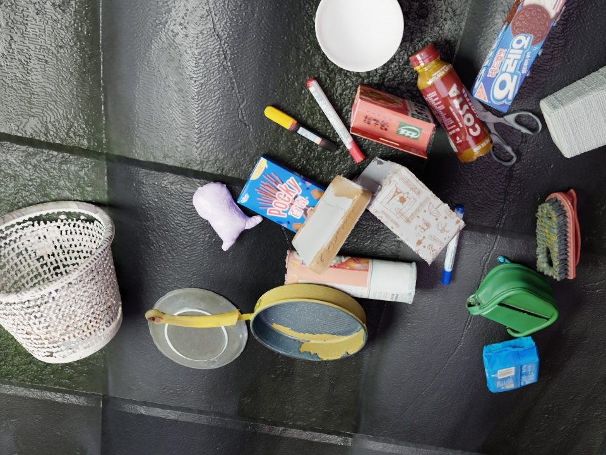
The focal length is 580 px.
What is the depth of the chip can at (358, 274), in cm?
97.0
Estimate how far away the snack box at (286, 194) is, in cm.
92.9
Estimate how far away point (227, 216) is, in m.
0.917
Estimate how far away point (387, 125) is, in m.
0.803
